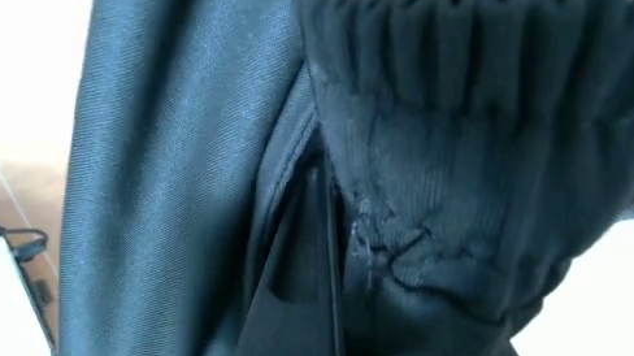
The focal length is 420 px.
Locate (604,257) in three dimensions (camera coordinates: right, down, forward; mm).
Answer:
(525, 146, 750)

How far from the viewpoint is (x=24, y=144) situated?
3.239 feet

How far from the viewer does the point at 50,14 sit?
1.08 meters

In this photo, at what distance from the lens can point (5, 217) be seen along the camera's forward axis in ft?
3.08

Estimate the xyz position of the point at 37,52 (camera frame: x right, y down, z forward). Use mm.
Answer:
(-704, -315, 1046)

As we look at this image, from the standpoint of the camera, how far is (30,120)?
100.4 centimetres

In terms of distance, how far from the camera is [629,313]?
0.75 meters

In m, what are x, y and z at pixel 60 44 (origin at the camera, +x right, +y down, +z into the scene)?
(-0.664, -0.344, 1.077)

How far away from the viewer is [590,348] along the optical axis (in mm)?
860

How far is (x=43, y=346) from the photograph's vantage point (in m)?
0.70

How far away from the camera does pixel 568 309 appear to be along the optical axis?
861 mm

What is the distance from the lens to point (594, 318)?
82.1cm
